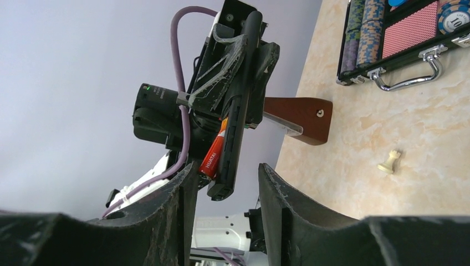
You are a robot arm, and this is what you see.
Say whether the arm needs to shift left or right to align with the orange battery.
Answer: left
